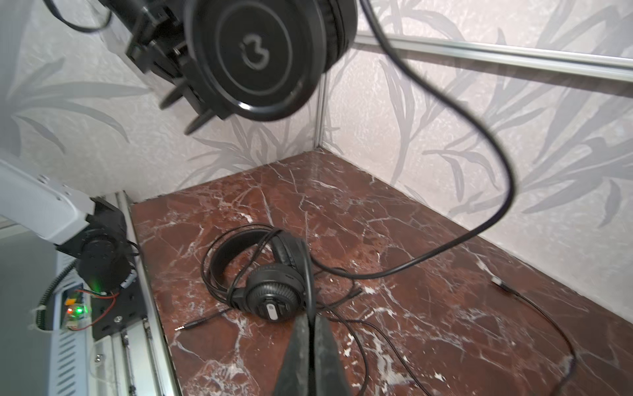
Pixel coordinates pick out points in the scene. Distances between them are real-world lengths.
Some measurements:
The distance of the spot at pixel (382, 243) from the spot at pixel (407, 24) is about 56.7 cm.
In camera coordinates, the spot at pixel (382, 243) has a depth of 55.9 cm.
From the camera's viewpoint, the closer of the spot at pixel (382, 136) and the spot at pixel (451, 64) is the spot at pixel (451, 64).
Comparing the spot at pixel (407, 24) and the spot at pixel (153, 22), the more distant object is the spot at pixel (407, 24).
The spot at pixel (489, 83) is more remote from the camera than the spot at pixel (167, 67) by 26.0 cm.
